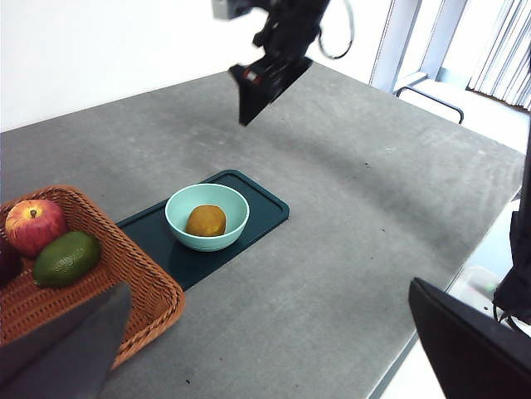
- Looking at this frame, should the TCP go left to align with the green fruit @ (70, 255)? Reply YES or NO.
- YES
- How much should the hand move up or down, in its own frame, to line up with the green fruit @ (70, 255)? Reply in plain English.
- You'd move 15.3 centimetres down.
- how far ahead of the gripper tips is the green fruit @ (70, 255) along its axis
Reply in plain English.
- Estimated 30.3 centimetres.
